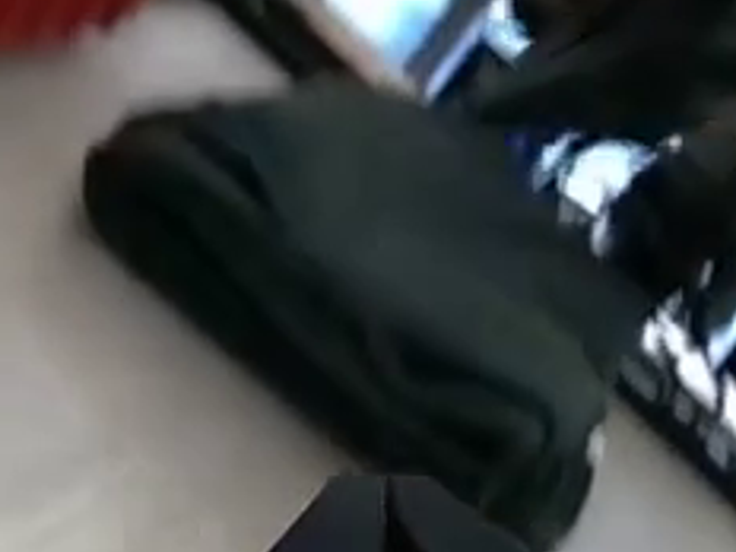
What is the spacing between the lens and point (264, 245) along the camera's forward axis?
440 millimetres

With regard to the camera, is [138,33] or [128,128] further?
[138,33]

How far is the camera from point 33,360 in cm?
38.5

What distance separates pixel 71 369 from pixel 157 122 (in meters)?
0.142

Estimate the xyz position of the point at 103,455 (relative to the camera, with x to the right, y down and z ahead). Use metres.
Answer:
(-0.099, 0.067, 0.371)

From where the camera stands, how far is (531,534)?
43.2 centimetres

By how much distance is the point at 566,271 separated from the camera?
0.621 m

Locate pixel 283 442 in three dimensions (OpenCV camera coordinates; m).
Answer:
(-0.037, 0.073, 0.441)

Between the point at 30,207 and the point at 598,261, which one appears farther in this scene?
the point at 598,261

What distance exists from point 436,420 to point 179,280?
12.8 centimetres

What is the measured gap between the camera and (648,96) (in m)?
0.444

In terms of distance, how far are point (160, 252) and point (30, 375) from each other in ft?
0.303

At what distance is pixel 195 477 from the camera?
0.393 metres

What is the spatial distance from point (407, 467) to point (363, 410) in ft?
0.106

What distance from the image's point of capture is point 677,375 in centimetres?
71.4

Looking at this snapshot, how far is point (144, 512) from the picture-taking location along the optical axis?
362 millimetres

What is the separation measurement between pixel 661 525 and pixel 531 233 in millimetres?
186

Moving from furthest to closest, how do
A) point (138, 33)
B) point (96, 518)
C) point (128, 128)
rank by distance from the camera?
point (138, 33) > point (128, 128) > point (96, 518)

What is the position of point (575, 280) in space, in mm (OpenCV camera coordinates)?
(121, 4, 620)

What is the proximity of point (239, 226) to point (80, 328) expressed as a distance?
80 millimetres

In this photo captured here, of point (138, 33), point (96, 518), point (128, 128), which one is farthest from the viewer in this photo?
point (138, 33)

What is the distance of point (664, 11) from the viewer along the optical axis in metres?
0.431
